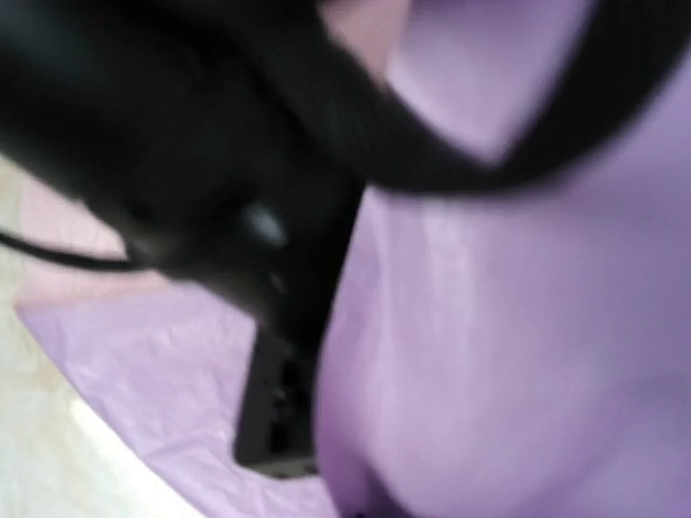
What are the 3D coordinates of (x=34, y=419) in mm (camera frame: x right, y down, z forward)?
(-134, 70, 217)

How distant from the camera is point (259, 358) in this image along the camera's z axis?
139 millimetres

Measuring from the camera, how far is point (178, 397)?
21.3 cm

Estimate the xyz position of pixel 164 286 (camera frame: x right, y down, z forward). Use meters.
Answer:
(-0.074, 0.012, 0.228)

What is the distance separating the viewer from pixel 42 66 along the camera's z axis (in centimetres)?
6.7

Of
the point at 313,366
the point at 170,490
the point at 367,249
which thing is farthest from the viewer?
the point at 170,490

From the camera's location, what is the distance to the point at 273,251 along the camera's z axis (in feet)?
0.321

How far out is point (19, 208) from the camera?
249 millimetres

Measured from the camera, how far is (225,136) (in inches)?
3.23

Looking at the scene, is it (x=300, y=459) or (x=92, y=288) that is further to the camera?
(x=92, y=288)

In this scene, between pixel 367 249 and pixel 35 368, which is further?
pixel 35 368

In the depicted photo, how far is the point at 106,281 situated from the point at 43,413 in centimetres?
6.5

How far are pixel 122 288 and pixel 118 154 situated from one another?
166 millimetres

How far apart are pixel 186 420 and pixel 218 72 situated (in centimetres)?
16.6

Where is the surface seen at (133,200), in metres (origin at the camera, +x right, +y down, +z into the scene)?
(-0.033, -0.009, 0.084)

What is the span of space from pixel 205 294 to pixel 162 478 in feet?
0.252

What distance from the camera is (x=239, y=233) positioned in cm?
9.3

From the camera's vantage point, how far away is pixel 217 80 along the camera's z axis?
0.078 meters

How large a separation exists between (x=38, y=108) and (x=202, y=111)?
0.024 m

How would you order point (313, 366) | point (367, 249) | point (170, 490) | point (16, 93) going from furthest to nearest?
1. point (170, 490)
2. point (313, 366)
3. point (367, 249)
4. point (16, 93)

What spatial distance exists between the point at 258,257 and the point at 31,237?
0.197 m

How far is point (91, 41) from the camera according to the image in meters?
0.068

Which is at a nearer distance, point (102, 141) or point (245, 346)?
point (102, 141)
